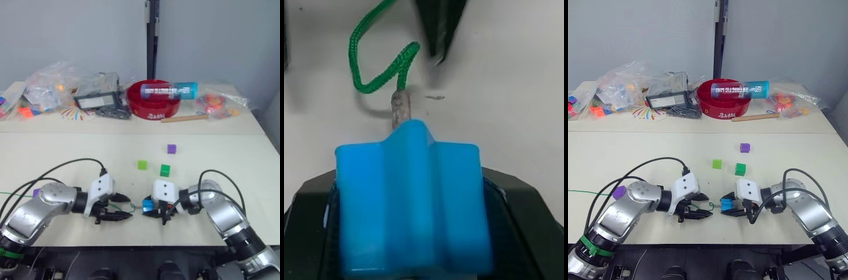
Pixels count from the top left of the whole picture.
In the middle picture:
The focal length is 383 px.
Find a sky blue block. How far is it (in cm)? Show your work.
Location: (409, 204)
Opposite edges: (340, 207), (484, 200)
Apparent span = sqrt((484 - 340)^2 + (207 - 200)^2) = 144 px
Real span: about 2.9 cm
Distance from the camera = focal length * real span / apparent span = 383 * 2.9 / 144 = 7.7 cm
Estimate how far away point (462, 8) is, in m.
0.09
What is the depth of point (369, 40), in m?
0.12
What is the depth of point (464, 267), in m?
0.07
